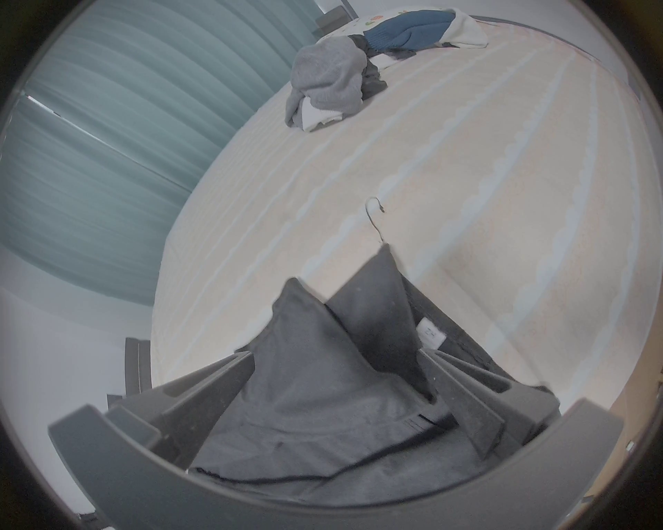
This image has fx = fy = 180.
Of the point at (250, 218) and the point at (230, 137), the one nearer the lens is the point at (250, 218).
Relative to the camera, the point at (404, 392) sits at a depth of 9.6 centimetres.
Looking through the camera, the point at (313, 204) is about 21.8 centimetres away.
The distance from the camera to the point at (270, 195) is 28.6 centimetres.
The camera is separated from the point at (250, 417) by 16.2 centimetres.
